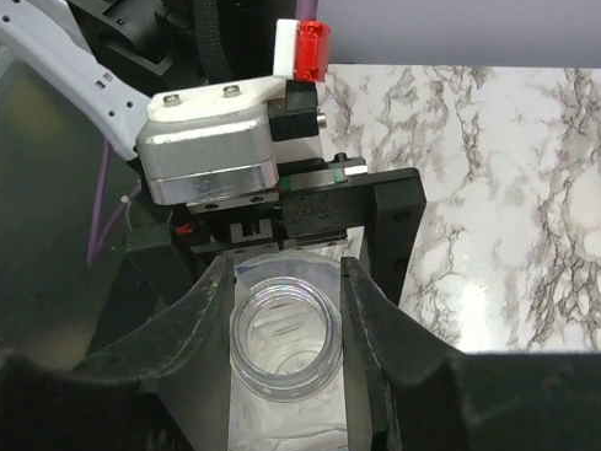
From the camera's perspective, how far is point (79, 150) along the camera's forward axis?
681mm

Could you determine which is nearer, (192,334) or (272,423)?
(192,334)

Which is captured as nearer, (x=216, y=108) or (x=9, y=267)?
(x=216, y=108)

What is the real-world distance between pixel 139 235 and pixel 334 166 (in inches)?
3.41

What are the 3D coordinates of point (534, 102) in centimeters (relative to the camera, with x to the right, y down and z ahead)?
(28.7, -15.1, 57.7)

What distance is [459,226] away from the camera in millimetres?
520

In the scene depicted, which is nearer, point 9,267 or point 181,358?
point 181,358

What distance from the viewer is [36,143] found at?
25.92 inches

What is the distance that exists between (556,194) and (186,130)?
0.48 metres

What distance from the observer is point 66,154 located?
671 millimetres

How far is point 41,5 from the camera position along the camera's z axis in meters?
0.30

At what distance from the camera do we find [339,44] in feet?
2.27

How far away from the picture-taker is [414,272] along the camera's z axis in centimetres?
50.5

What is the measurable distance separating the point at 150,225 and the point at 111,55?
0.13 metres

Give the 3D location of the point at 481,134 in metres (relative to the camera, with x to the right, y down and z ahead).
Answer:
(0.218, -0.109, 0.570)

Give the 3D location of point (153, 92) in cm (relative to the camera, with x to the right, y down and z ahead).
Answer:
(-8.6, -7.7, 27.9)

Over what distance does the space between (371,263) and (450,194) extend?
34.8cm

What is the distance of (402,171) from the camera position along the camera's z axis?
200 millimetres

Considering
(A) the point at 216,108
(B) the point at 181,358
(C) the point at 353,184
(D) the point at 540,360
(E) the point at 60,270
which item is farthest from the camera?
(E) the point at 60,270

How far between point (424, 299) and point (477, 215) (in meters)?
0.11

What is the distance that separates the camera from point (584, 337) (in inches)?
17.32

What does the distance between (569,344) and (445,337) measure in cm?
11.1

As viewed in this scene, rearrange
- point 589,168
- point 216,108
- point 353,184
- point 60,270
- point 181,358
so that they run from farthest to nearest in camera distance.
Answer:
point 60,270 → point 589,168 → point 353,184 → point 216,108 → point 181,358
